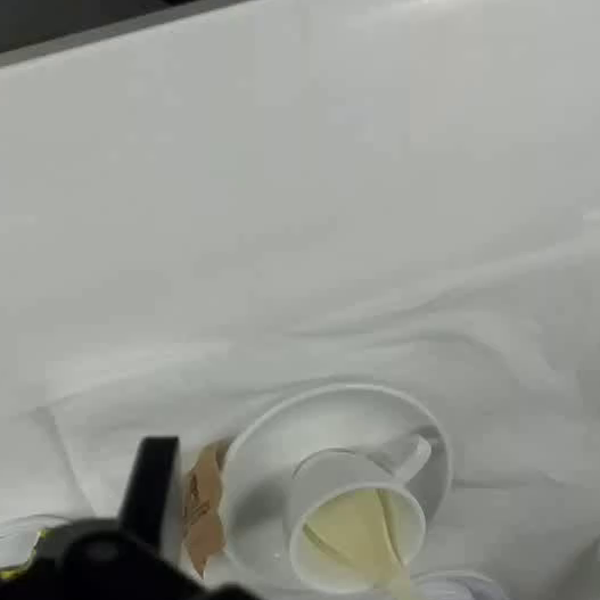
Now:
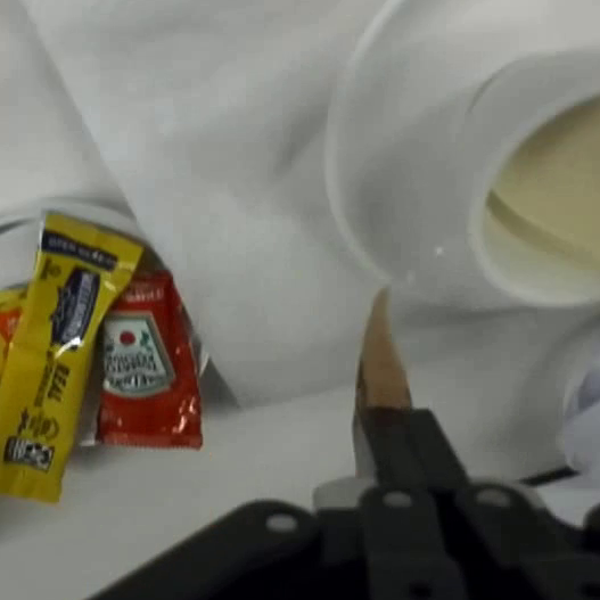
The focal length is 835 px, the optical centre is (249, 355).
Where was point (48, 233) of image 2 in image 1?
[44, 538]
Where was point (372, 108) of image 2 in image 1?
[240, 474]
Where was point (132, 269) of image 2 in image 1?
hidden
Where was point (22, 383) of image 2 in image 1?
out of view
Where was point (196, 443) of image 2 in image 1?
out of view
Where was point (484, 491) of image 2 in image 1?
on the gripper
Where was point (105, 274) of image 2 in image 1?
hidden
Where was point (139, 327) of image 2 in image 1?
hidden
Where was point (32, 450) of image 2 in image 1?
out of view
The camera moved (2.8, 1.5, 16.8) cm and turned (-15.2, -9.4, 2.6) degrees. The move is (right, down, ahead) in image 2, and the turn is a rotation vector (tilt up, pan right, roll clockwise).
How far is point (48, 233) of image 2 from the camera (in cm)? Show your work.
In image 1: (44, 538)
Lens distortion: small
Without the rotation = (44, 538) rotated by (15.2, 9.4, -2.6) degrees = (192, 317)
Shift in x = 192 - 48 = 144 px
Pixels from centre = 192 - 249 = -57 px
Depth = (focal length × move right - pixels from centre × move ahead) / shift = (835 × 2.8 - (-57) × 16.8) / 144 = (2338 - (-957.6)) / 144 = 3295.6 / 144 = 22.9 cm
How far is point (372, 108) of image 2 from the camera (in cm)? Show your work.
In image 1: (240, 474)
Lens distortion: small
Without the rotation = (240, 474) rotated by (15.2, 9.4, -2.6) degrees = (379, 248)
Shift in y = 248 - 108 = 140 px
Pixels from centre = 248 - 355 = -107 px
Depth = (focal length × move down - pixels from centre × move ahead) / shift = (835 × 1.5 - (-107) × 16.8) / 140 = (1252.5 - (-1797.6)) / 140 = 3050.1 / 140 = 21.8 cm
